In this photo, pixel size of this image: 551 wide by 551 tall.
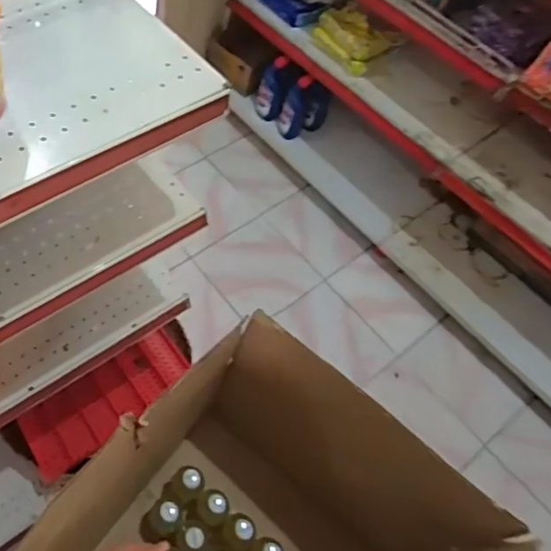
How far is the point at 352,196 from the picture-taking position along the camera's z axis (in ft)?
6.36

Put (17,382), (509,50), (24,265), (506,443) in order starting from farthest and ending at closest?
(506,443)
(509,50)
(17,382)
(24,265)

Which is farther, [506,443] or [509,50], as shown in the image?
[506,443]

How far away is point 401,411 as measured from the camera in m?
1.74

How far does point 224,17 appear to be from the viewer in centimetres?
192.4

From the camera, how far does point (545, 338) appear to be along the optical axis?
1931 millimetres

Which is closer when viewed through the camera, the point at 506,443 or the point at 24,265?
the point at 24,265

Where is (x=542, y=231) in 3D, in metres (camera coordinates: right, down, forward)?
(0.602, -0.118, 1.504)

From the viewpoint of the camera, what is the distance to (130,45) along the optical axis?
2.084ft

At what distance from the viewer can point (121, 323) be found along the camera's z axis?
1010 mm

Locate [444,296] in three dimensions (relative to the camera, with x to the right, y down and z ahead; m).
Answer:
(0.460, 0.045, 1.800)

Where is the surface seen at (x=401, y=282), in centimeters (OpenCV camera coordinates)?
(35.0, 0.6, 182.7)

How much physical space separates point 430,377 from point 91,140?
1407mm

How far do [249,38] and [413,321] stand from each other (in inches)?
40.50

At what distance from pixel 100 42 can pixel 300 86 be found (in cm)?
125.5

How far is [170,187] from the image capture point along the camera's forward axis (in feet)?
2.72

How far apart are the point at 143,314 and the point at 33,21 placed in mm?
559

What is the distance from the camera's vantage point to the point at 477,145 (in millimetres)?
1723

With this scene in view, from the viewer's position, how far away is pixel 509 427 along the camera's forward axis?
5.576 feet

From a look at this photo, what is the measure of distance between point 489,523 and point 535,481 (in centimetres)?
103.0

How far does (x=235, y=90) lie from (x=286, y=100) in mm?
199

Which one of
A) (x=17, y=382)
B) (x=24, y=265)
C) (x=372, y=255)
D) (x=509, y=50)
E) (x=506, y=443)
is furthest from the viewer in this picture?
(x=372, y=255)
